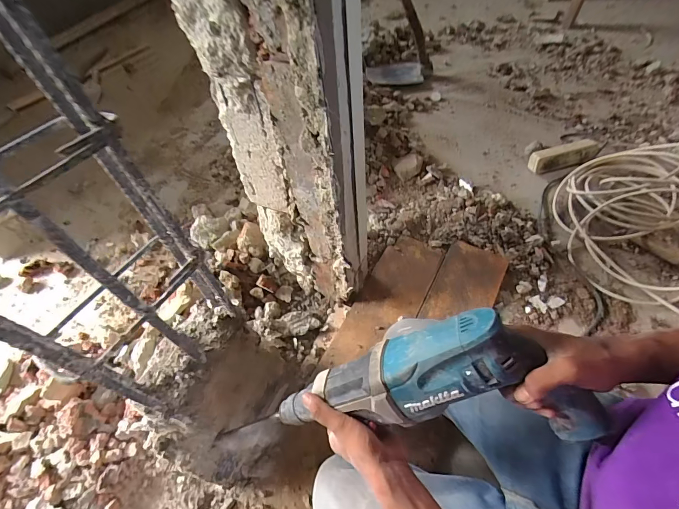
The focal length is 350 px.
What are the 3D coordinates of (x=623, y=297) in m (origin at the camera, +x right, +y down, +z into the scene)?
(0.673, 0.102, 0.828)

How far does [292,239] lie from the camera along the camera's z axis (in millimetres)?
736

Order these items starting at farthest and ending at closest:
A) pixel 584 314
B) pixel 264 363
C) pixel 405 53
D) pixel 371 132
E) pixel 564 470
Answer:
1. pixel 405 53
2. pixel 371 132
3. pixel 584 314
4. pixel 264 363
5. pixel 564 470

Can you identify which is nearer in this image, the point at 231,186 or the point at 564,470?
the point at 564,470

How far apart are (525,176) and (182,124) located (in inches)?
51.53

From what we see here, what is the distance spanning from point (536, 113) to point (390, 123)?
0.530 m

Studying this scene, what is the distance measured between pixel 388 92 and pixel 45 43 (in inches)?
51.57

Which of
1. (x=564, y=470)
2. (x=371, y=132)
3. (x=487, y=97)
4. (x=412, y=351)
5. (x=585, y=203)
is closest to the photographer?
(x=412, y=351)

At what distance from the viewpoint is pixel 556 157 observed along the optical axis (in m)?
1.068

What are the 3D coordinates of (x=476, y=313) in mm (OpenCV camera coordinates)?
(140, 61, 358)

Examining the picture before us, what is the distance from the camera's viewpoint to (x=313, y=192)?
0.576 metres

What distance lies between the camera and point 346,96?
477 mm

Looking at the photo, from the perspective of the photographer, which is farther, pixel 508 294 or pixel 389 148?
pixel 389 148

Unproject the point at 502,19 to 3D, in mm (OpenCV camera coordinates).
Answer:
(792, -1141, 1699)

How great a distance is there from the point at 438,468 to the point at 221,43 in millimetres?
812

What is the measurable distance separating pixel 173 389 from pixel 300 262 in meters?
0.385

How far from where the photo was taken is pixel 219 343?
1.758 feet

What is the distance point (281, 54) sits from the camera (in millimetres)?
399

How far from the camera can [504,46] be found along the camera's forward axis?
156.9 cm

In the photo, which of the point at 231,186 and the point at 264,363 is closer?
the point at 264,363

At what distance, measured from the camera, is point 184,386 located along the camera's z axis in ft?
1.649

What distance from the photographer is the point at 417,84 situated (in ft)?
4.702

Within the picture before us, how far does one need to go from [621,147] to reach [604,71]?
49.7cm
